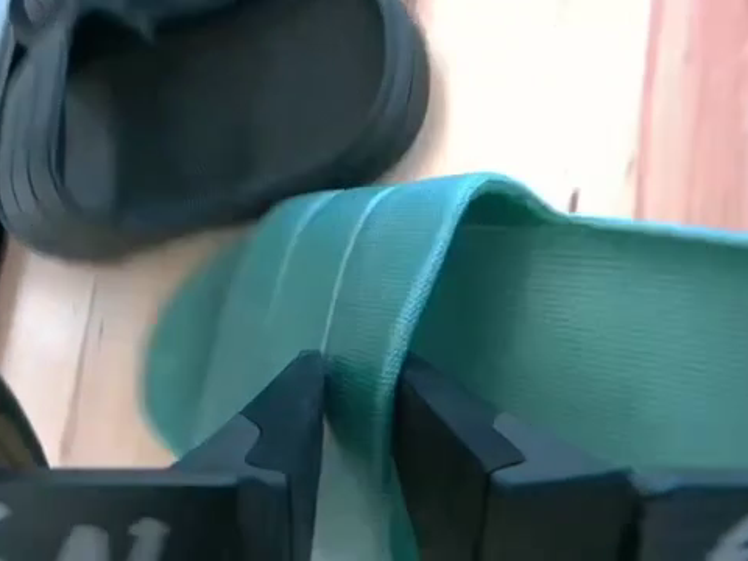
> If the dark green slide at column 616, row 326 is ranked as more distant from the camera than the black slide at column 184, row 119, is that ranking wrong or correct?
wrong
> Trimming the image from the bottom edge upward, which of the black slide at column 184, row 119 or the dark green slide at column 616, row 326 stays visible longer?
the black slide
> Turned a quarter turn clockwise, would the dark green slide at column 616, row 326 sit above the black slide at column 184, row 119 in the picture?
no
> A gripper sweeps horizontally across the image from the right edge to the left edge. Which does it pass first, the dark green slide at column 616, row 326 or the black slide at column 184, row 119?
the dark green slide
